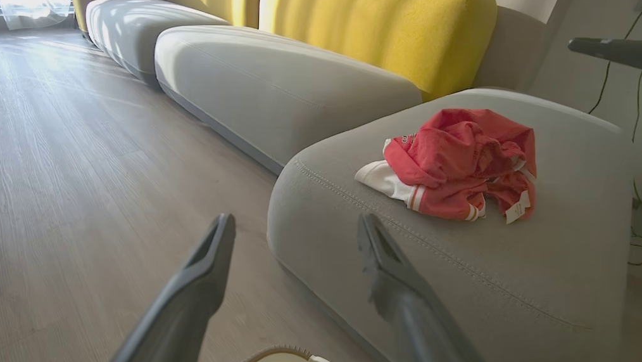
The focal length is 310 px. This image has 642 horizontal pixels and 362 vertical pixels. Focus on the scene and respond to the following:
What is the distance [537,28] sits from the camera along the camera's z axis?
43.45 inches

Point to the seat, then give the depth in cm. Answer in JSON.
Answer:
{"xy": [471, 272], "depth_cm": 40.5}

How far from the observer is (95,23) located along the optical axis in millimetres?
1932

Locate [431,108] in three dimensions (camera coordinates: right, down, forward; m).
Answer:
(0.294, -0.195, 0.847)

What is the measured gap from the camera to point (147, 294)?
0.655 m

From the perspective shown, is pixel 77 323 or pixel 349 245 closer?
pixel 349 245

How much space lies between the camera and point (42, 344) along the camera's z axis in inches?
21.05

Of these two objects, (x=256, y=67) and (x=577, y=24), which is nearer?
(x=256, y=67)

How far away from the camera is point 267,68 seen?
3.227 ft

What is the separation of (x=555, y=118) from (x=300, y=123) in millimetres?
743

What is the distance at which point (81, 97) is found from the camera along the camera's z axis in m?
1.457

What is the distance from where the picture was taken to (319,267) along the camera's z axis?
1.840 feet

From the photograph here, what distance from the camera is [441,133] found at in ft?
1.407

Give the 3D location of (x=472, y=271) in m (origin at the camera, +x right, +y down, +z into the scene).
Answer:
(0.194, 0.117, 0.405)

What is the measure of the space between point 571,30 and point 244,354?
1.569 meters

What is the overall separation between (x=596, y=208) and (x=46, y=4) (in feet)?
13.080

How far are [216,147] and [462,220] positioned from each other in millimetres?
1019

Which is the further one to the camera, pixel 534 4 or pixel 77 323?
pixel 534 4
